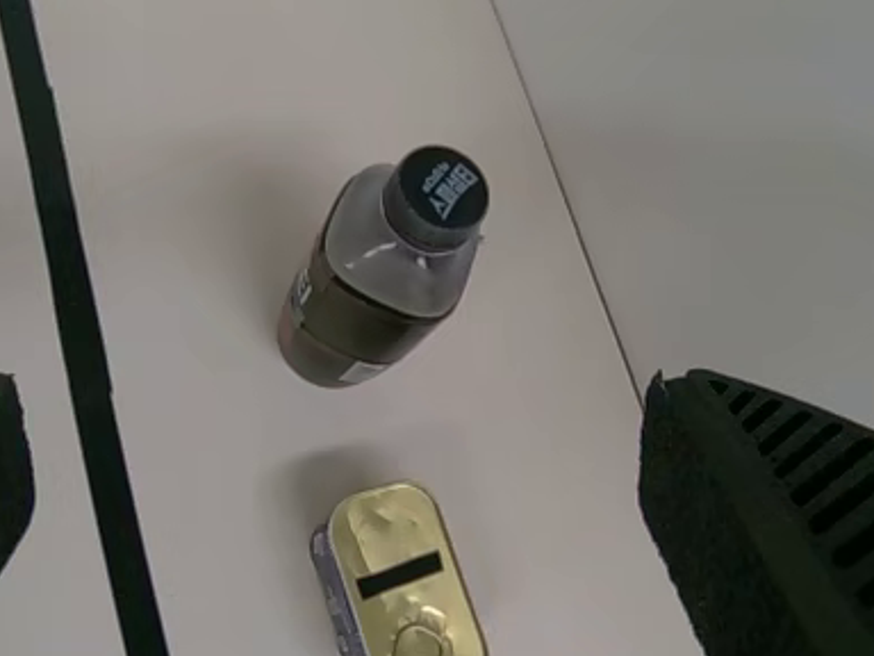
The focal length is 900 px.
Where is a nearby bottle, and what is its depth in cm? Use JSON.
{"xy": [353, 313], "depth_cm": 39.1}
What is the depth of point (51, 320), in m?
0.446
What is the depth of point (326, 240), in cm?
38.2
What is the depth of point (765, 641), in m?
0.078
